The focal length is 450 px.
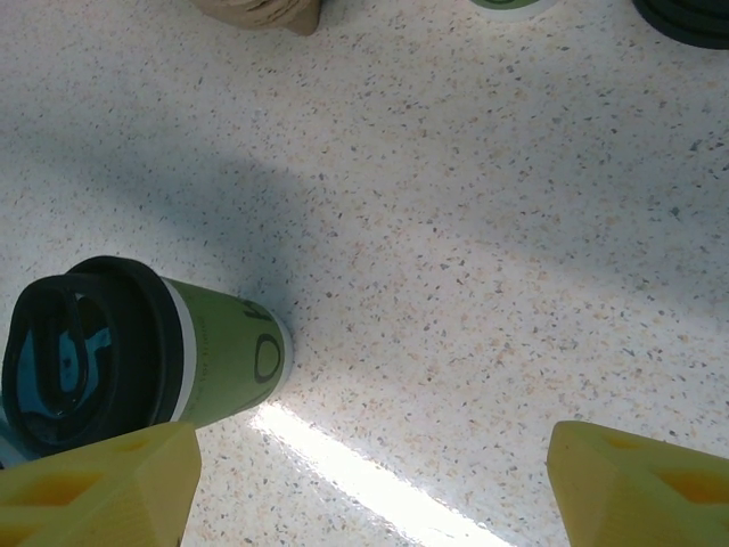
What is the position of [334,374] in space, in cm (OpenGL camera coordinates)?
(-1.9, -5.6, -26.0)

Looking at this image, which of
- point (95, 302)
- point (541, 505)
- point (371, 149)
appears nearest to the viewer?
point (95, 302)

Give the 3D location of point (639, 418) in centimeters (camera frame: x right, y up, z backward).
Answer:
(12.4, -6.4, -20.0)

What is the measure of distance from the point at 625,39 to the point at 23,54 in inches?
20.07

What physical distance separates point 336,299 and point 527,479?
0.453 ft

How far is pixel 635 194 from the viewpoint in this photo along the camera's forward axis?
21.2 centimetres

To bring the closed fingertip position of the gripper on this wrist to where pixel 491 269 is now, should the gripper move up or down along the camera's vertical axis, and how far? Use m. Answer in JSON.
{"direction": "up", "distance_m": 0.039}

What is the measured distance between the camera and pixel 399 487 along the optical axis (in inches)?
9.36

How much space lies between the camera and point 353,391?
0.254 metres

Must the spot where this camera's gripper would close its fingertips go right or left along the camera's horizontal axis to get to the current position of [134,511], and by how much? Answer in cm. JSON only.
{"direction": "left", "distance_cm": 3.8}

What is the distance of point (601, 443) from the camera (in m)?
0.077

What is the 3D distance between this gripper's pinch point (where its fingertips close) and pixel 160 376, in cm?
10.7

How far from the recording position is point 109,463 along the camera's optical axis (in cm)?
7.1

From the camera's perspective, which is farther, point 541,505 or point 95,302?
point 541,505

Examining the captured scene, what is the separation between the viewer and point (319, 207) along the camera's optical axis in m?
0.278

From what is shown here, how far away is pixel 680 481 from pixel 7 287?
0.488 meters

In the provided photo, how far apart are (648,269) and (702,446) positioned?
7.9 centimetres

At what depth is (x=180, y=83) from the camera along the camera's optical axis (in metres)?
0.337

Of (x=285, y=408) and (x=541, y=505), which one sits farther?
(x=285, y=408)

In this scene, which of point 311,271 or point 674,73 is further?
point 311,271

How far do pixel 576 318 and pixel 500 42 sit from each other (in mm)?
156

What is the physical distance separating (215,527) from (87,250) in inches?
9.24

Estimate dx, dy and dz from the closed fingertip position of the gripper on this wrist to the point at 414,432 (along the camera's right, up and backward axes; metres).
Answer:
(0.024, -0.048, -0.145)

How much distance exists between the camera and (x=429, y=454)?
234mm

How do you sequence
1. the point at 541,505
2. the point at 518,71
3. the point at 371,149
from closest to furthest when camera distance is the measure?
the point at 541,505, the point at 518,71, the point at 371,149

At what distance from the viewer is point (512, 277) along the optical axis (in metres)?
0.229

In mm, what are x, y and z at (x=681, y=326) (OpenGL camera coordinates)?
(142, -22, -198)
